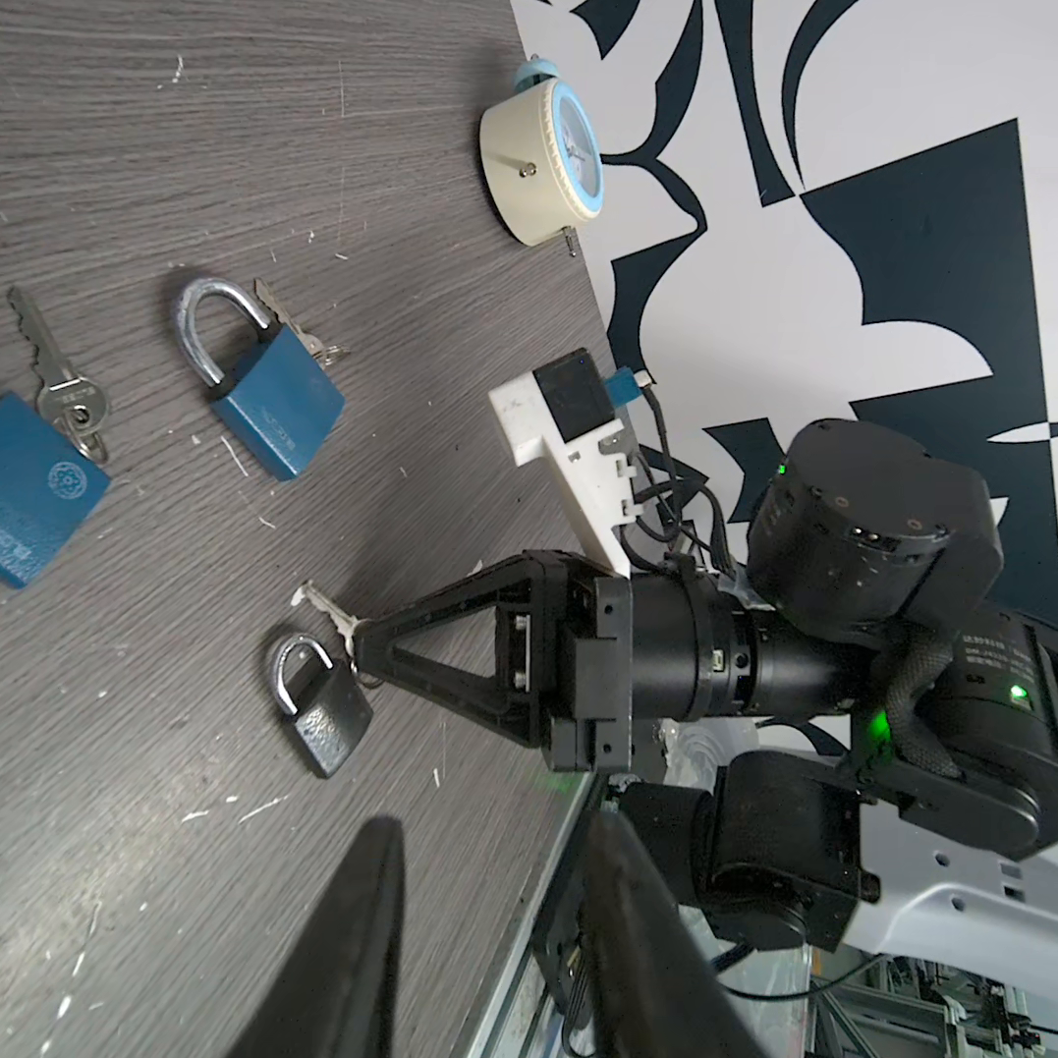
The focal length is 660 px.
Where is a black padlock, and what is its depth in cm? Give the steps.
Pixel: (329, 715)
Opposite edges: (286, 636), (352, 751)
Size in the image = sqrt((352 - 286)^2 + (751 - 636)^2) = 133 px
Actual size ≈ 5.0 cm
Depth = focal length * actual size / size in the image = 660 * 5.0 / 133 = 24.8 cm
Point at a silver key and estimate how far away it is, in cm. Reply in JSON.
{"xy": [322, 351], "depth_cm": 28.0}
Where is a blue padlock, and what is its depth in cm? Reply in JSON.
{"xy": [8, 494], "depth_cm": 17.1}
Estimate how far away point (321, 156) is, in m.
0.303
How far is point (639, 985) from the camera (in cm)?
6.3
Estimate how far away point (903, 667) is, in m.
0.237
